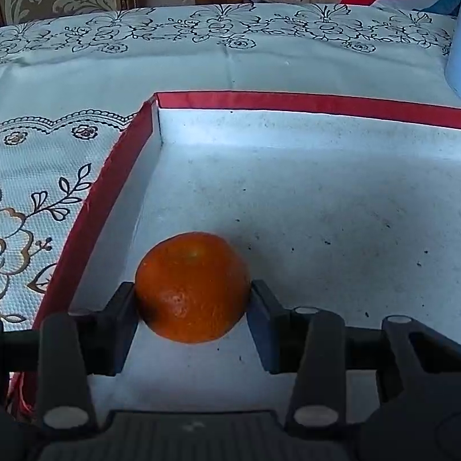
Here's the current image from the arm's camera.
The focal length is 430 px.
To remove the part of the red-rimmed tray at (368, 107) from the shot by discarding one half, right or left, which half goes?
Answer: right
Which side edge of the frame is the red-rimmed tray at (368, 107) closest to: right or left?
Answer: right
